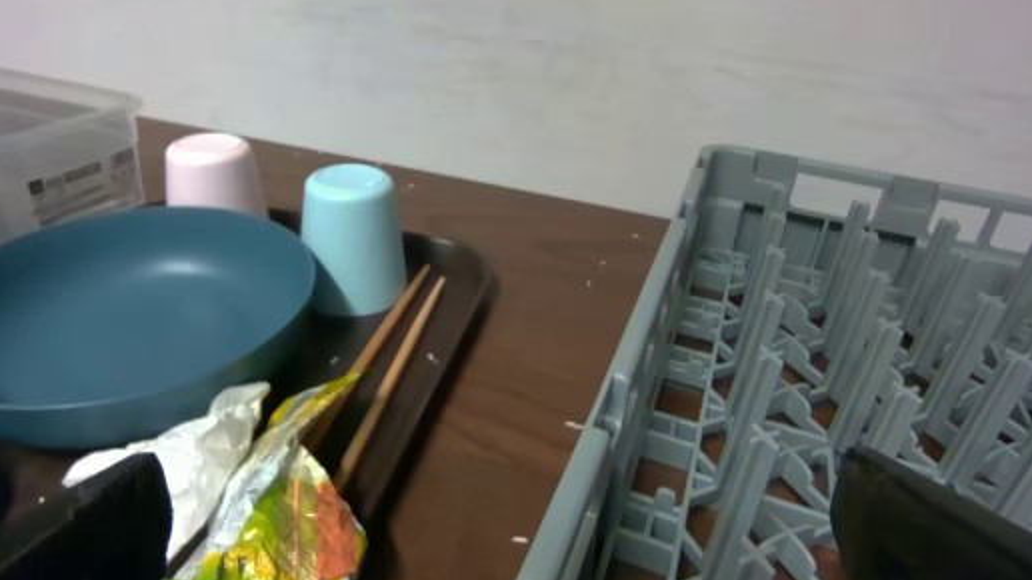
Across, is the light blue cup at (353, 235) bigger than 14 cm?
Nope.
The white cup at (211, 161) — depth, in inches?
Roughly 17.3 in.
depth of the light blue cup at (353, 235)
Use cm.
Roughly 40.7 cm.
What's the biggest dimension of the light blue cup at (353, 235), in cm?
Roughly 10.0 cm.
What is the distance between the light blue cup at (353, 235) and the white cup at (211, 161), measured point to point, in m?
Roughly 0.121 m.
